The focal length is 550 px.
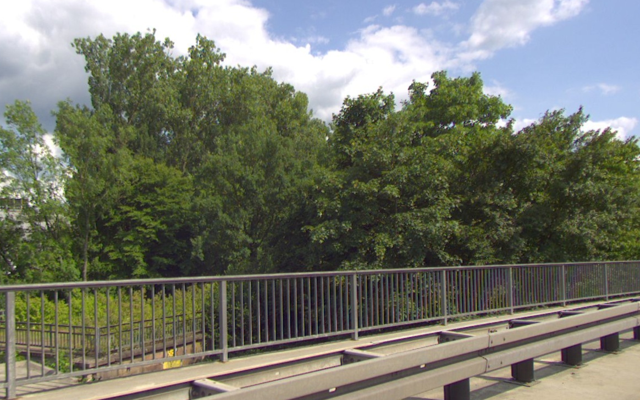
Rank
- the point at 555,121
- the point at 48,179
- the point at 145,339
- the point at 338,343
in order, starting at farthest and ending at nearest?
1. the point at 48,179
2. the point at 555,121
3. the point at 145,339
4. the point at 338,343

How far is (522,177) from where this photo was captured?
21092 millimetres

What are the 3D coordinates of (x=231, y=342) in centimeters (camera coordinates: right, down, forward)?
(-405, 628, 2450)

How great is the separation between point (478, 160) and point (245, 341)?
39.0 feet

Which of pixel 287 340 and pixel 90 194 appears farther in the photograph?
pixel 90 194

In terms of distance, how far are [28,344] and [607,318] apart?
1982 cm

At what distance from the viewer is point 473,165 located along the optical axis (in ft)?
70.4

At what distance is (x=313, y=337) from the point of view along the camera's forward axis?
70.5 ft

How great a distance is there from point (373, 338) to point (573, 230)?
285 inches

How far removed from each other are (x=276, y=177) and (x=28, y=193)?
50.4ft

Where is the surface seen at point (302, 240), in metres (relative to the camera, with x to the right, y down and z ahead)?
(-1.05, 2.14, 29.97)

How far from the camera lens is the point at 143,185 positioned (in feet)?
125

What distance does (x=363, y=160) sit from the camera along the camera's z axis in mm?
20743

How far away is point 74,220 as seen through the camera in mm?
33278

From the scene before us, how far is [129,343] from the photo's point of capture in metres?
20.4

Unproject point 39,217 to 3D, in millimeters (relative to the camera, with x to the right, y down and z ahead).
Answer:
(-16038, 896, 29271)

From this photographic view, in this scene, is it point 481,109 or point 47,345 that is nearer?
point 47,345

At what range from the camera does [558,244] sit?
19.8 metres

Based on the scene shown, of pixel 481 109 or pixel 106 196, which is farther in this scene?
pixel 106 196

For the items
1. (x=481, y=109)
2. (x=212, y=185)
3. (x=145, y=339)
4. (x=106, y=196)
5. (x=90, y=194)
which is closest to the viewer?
(x=145, y=339)

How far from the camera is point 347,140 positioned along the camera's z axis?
24510 mm

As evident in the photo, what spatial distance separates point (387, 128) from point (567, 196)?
6642 mm

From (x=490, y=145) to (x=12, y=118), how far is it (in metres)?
26.6
